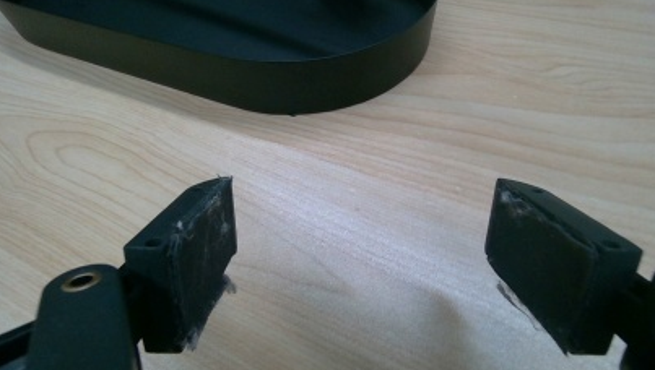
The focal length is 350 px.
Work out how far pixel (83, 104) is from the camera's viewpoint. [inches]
about 7.3 inches
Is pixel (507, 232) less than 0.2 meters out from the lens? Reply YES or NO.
YES
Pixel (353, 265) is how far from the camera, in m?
about 0.126 meters
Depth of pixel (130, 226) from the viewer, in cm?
about 14.1 centimeters
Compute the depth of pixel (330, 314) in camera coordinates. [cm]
about 11.7 centimeters
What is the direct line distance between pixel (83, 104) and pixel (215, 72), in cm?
about 8.0 centimeters
